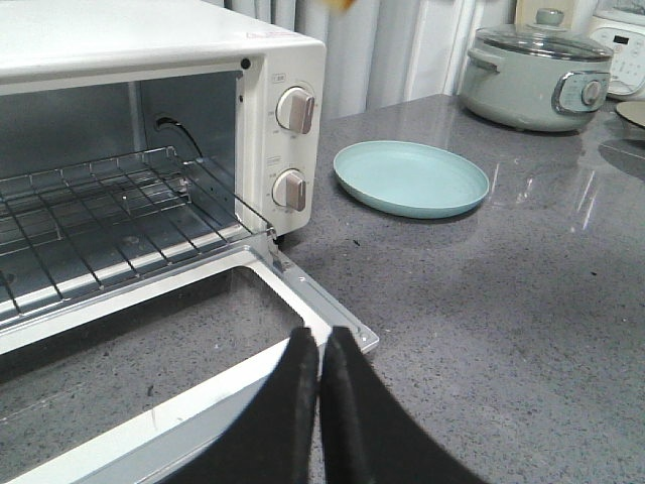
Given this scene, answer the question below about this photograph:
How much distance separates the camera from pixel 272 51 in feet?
1.228

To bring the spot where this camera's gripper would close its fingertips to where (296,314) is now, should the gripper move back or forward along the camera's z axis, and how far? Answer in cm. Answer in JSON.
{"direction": "forward", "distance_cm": 26.0}

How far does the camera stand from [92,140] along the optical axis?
0.517 m

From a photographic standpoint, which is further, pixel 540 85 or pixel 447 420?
pixel 540 85

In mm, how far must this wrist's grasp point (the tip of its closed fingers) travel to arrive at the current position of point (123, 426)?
217

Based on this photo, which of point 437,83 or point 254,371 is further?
point 437,83

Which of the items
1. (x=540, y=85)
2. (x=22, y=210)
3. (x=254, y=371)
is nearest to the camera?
(x=254, y=371)

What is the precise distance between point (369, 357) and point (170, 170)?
11.62 inches

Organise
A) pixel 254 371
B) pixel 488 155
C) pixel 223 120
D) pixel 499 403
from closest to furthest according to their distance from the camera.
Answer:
1. pixel 254 371
2. pixel 499 403
3. pixel 223 120
4. pixel 488 155

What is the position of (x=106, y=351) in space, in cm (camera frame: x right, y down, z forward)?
(-16.1, 9.6, 37.1)

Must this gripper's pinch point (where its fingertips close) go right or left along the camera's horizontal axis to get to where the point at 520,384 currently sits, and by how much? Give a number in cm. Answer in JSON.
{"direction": "right", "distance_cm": 15.0}

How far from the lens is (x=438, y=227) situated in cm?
56.9

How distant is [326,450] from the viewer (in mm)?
97

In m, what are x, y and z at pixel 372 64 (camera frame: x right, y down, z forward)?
(0.090, -0.288, 0.908)

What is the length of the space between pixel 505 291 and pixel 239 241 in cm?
25.6

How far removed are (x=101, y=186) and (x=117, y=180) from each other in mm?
17

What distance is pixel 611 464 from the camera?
0.326m

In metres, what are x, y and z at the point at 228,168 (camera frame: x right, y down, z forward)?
(-0.086, -0.048, 0.450)

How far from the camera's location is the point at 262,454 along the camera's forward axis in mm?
66

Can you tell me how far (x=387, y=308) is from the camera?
0.441m

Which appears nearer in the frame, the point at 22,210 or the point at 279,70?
the point at 279,70

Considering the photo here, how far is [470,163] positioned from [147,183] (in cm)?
41.6

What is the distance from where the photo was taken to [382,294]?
0.457m

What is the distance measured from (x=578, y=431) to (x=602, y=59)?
66.5 centimetres

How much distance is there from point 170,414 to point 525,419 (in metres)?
0.240

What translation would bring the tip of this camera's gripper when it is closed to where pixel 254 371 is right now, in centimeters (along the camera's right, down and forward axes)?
(-4.4, 6.4, 20.7)

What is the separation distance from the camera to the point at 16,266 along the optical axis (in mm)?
404
